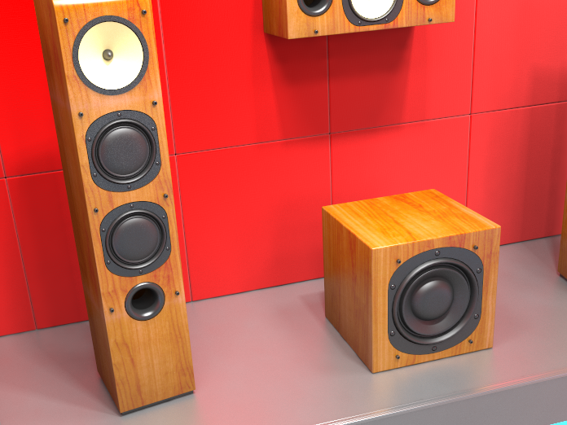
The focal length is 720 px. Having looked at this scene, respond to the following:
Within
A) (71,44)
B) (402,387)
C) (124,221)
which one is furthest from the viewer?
(402,387)

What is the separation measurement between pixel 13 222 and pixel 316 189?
952 mm

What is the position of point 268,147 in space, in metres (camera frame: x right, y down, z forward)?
(-0.05, -0.20, 2.28)

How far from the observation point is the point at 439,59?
2366 mm

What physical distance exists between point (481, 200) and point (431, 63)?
537 mm

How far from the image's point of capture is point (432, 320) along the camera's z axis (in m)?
1.93

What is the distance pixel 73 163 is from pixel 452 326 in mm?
1070

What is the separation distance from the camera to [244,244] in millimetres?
2355

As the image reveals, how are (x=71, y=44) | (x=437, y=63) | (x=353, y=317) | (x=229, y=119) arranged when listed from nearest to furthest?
(x=71, y=44) → (x=353, y=317) → (x=229, y=119) → (x=437, y=63)

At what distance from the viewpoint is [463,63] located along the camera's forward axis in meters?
2.40

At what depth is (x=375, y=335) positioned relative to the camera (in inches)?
73.6

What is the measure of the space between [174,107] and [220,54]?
0.67 ft

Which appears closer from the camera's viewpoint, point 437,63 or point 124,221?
point 124,221

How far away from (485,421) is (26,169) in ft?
4.71

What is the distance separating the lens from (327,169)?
2.36 m

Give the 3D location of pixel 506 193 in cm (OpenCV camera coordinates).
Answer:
(79, -7, 261)

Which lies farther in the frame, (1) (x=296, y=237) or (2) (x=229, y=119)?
(1) (x=296, y=237)

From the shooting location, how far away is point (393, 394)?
5.96 feet

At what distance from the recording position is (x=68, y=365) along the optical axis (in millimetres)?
2016

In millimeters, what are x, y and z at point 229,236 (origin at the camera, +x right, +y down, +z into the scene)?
(-175, 78, 2328)

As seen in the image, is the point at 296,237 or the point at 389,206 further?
the point at 296,237

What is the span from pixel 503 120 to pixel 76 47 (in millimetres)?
1562

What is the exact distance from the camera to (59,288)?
220cm
